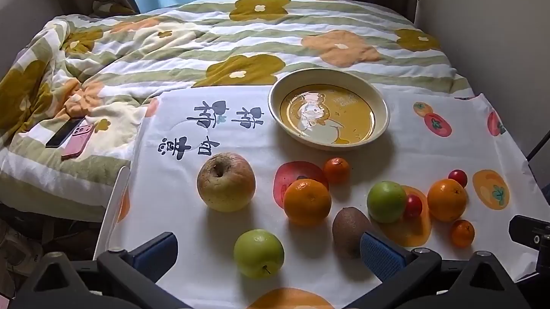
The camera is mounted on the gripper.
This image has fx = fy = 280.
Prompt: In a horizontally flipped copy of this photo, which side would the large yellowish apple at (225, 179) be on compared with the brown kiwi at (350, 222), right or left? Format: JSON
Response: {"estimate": "right"}

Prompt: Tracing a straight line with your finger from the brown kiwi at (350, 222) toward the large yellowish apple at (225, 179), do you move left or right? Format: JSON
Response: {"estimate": "left"}

